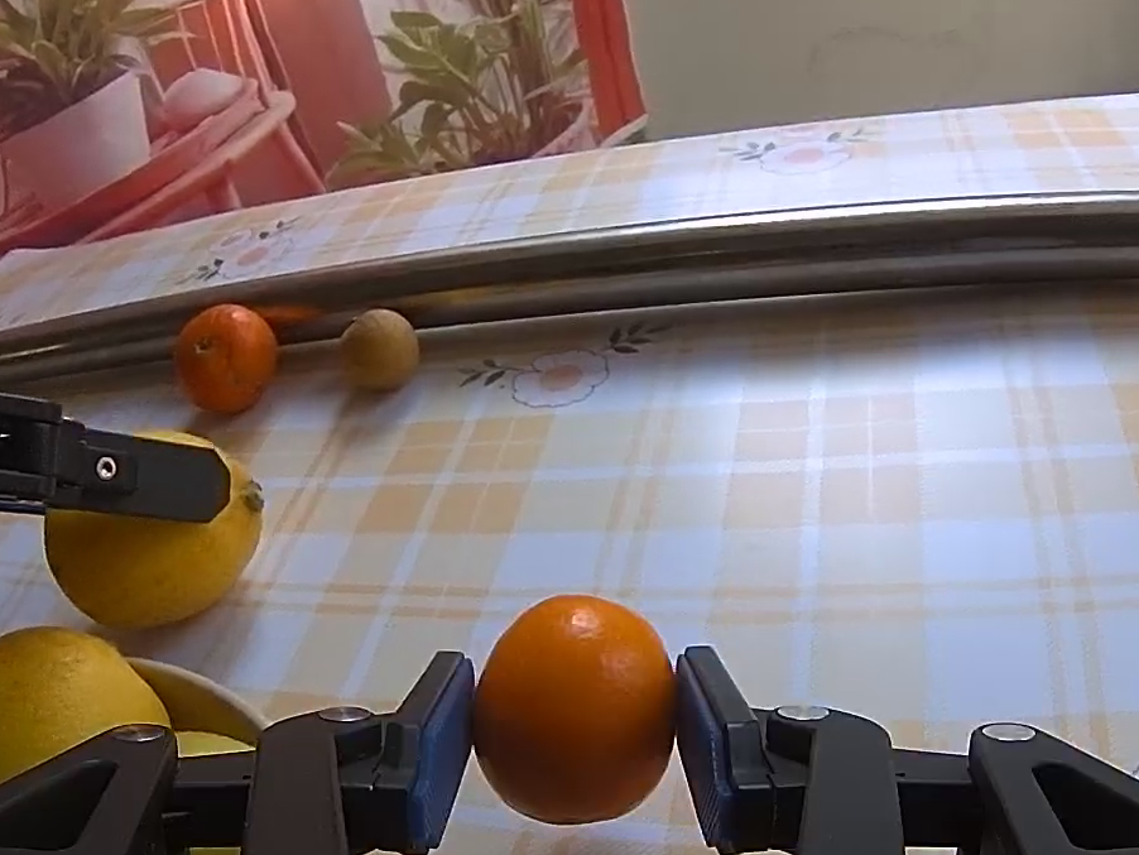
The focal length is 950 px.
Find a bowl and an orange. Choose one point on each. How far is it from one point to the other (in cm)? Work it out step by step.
Bowl: pixel (200, 705), depth ≈ 18.9 cm
Orange: pixel (571, 716), depth ≈ 12.7 cm
Gap across the image ≈ 8.3 cm
Depth gap = 18.9 − 12.7 = 6.2 cm
Distance = √(gap across the image² + depth gap²) = √(8.3² + 6.2²) = 10.4 cm
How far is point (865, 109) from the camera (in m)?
1.278
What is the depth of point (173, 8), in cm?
73.6
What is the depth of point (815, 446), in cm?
24.1
